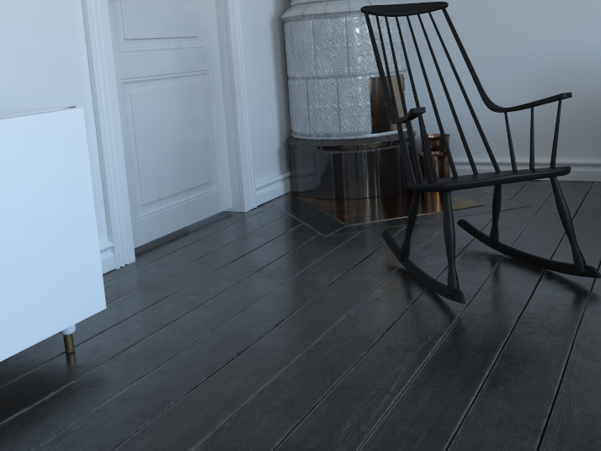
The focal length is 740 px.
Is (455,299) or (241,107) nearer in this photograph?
(455,299)

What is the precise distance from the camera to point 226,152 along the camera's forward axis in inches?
155

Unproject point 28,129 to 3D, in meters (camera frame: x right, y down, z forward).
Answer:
(-0.72, -0.26, 1.94)

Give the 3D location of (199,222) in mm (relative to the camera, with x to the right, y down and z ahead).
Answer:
(-519, -16, 3826)

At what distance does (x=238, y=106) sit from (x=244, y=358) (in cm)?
200

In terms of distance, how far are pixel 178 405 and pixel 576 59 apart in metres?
3.14

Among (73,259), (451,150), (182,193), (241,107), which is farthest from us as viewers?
(451,150)

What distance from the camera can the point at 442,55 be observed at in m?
4.38

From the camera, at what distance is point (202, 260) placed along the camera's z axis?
314 centimetres

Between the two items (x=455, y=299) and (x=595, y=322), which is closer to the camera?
(x=595, y=322)

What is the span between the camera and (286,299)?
2589 millimetres

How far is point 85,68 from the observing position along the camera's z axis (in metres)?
2.89

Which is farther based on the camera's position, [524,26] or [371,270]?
[524,26]

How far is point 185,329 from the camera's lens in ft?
7.81

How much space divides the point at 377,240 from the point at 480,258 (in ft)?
1.69

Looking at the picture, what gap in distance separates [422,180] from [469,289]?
41 centimetres

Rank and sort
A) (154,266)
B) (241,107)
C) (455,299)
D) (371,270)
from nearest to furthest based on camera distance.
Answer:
(455,299) < (371,270) < (154,266) < (241,107)

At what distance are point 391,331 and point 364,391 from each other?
0.40 m

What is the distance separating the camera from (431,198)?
13.2 feet

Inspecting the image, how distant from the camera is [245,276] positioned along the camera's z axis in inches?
113

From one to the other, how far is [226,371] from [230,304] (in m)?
0.54

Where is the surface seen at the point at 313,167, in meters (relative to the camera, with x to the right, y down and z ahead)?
(0.07, -0.33, 4.16)

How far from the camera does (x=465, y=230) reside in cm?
313
